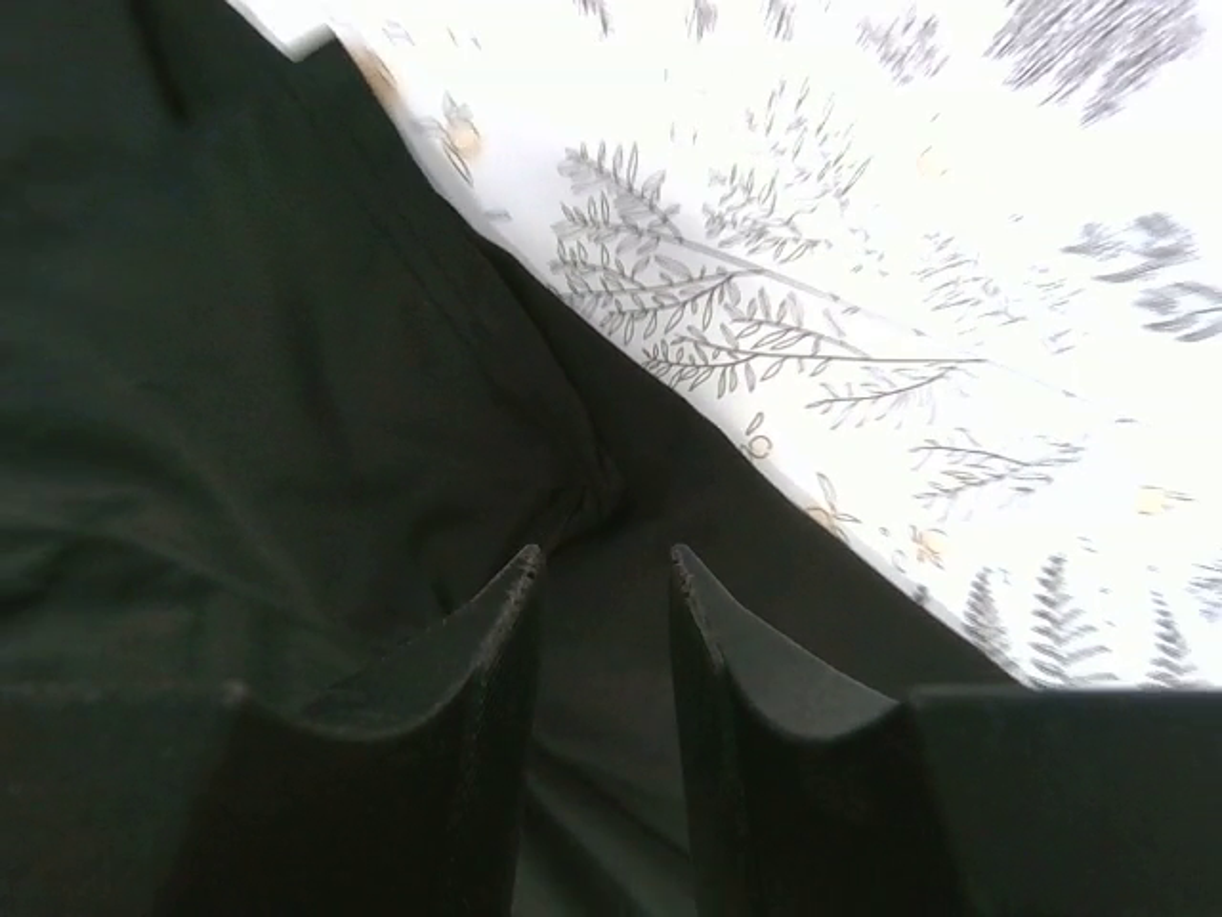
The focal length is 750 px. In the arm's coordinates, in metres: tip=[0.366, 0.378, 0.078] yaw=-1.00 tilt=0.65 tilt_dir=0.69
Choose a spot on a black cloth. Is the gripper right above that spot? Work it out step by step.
Black cloth: pixel (294, 405)
Where the gripper would land: (626, 487)
Offset right in the image ≈ -0.091 m
Offset up in the image ≈ 0.021 m
Image right, in the arm's axes = (cos(yaw), sin(yaw)) = (cos(-1.00), sin(-1.00)) = (0.540, -0.841)
Image up, in the arm's axes = (-sin(yaw), cos(yaw)) = (0.841, 0.540)
Move = offset right * image right + offset up * image up = -0.091 * (0.540, -0.841) + 0.021 * (0.841, 0.540) = (-0.031, 0.088) m
Target = tip + move = (0.366, 0.378) + (-0.031, 0.088) = (0.335, 0.466) m
Distance to move = sqrt((-0.031)^2 + 0.088^2) = 0.093 m
Lined up (within 0.02 m)? 0.093 >= 0.02, so no
